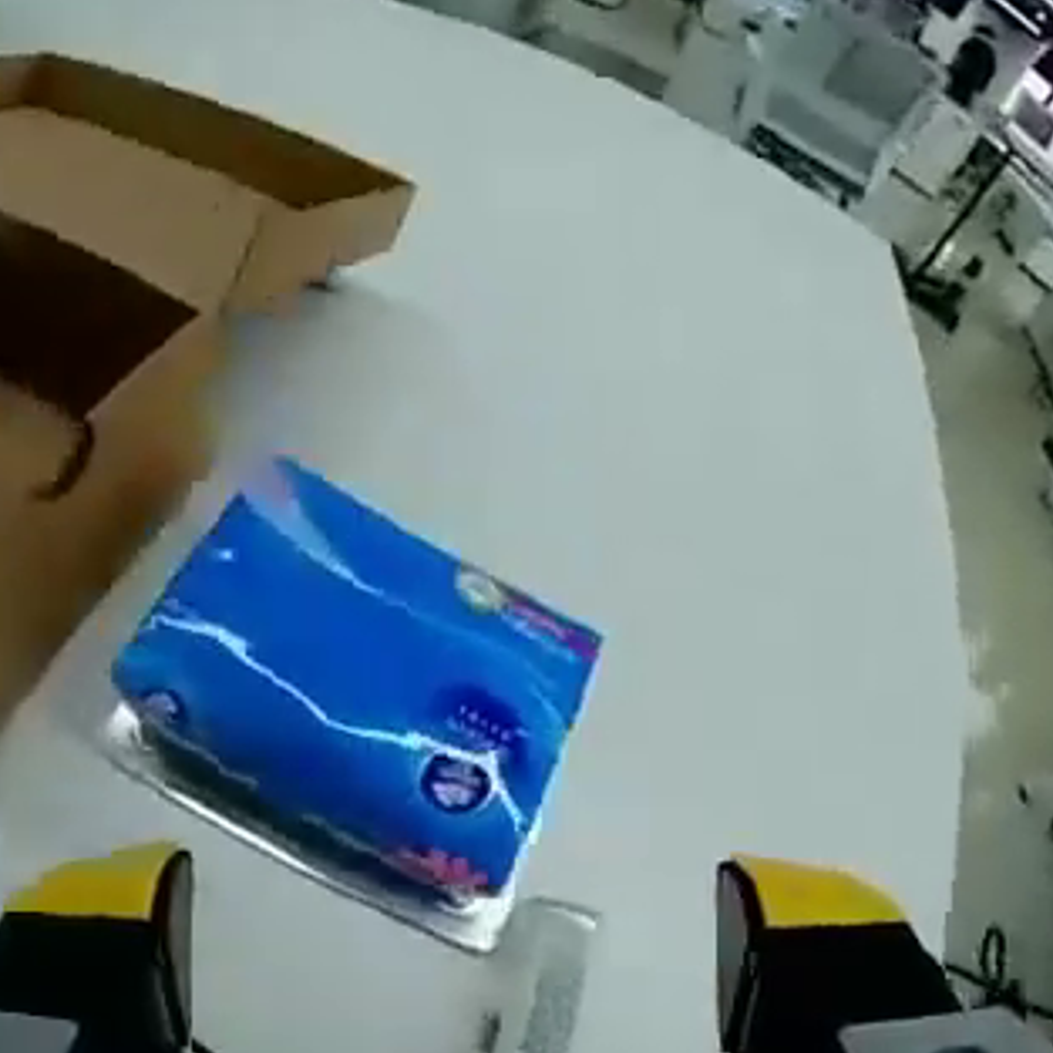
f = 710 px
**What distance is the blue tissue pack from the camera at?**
197 mm

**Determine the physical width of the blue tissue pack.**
128 mm

